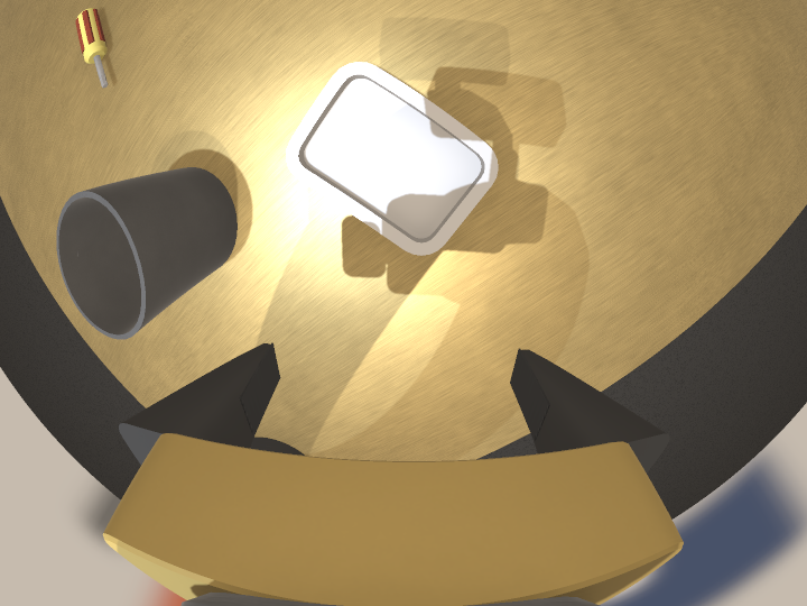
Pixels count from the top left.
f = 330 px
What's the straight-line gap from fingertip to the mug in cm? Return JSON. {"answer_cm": 12.5}
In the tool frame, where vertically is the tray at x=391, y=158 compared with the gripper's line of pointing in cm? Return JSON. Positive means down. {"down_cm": -6.9}
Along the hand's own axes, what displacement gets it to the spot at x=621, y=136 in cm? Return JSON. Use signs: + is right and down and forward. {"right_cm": 14.9, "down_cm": -10.0, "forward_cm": 9.9}
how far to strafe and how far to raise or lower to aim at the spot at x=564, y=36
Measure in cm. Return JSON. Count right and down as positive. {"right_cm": 10.4, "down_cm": -16.0}
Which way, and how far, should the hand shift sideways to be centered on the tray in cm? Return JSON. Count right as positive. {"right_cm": -0.3}
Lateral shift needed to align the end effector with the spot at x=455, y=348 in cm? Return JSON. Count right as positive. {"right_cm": 4.2}
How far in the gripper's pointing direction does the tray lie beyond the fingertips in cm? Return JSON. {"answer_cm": 10.2}
